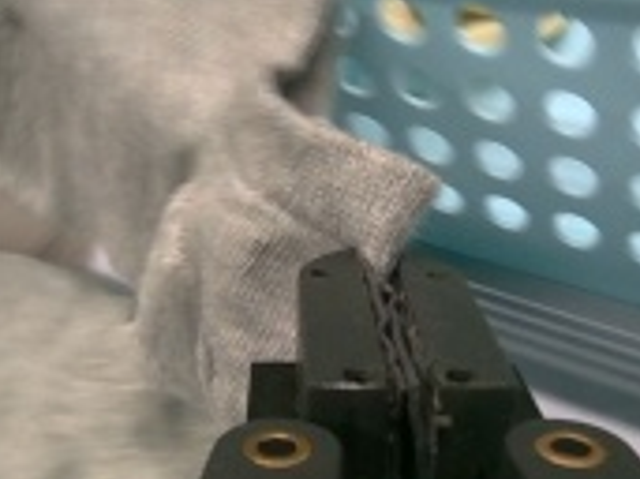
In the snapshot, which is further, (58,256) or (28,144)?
(58,256)

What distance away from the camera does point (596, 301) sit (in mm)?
176

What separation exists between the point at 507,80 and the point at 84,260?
0.134m

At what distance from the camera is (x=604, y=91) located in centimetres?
13.3

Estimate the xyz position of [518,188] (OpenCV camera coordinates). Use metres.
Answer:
(0.039, -0.010, 0.163)

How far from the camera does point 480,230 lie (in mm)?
180

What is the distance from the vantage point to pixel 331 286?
0.320 feet

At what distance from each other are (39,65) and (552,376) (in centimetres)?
12.4

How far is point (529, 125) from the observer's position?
0.486ft

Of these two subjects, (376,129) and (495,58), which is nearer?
(495,58)

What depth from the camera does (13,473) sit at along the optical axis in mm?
181

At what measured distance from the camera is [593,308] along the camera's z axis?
0.175 m

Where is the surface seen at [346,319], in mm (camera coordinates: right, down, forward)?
(3, 9, 91)

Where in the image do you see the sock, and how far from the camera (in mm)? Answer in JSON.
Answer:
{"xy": [129, 58], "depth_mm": 149}

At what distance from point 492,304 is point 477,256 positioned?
1.3 cm

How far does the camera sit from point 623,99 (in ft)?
0.434

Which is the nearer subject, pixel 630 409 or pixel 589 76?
pixel 589 76

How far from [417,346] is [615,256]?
3.55 inches
